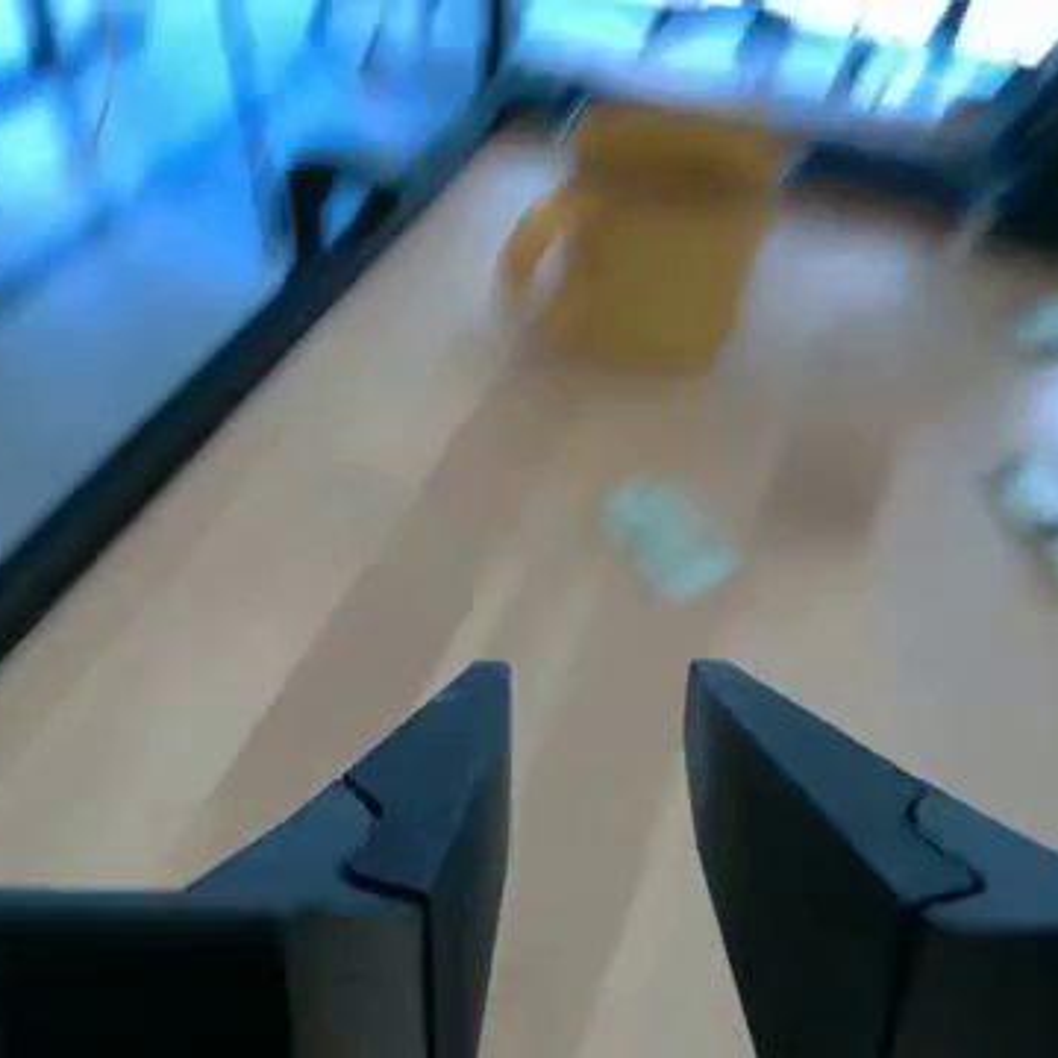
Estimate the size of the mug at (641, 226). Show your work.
Actual span: about 12.9 cm
Opposite edges: (599, 360), (678, 111)
Span in the image = sqrt((678 - 599)^2 + (360 - 111)^2) = 261 px
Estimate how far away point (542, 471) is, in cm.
42.9
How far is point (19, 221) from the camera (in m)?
2.140
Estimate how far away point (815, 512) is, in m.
0.418
